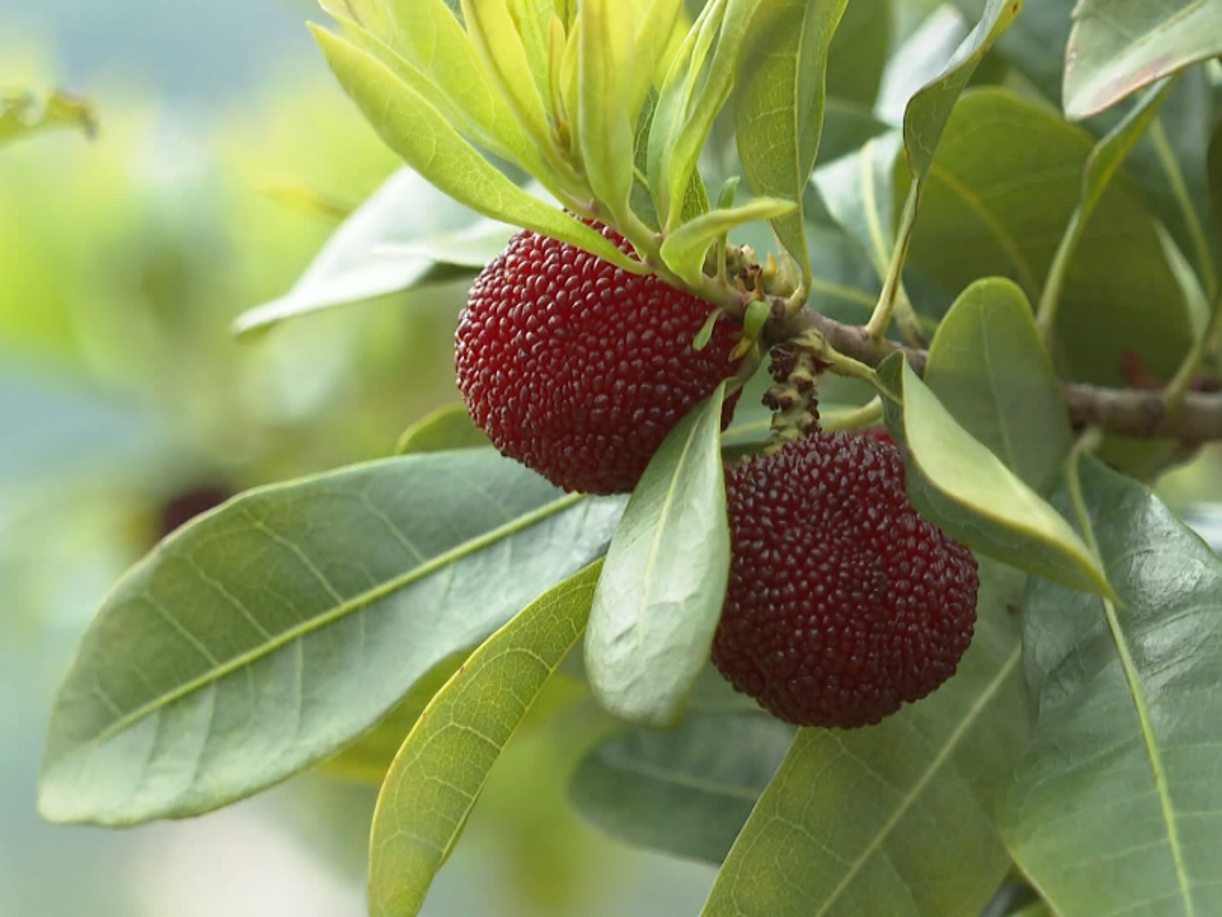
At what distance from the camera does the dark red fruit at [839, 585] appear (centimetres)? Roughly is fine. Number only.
19
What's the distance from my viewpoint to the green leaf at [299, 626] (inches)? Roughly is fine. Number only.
8
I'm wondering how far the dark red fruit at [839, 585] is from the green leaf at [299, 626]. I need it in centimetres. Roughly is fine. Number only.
5
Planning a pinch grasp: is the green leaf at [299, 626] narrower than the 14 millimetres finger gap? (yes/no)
no
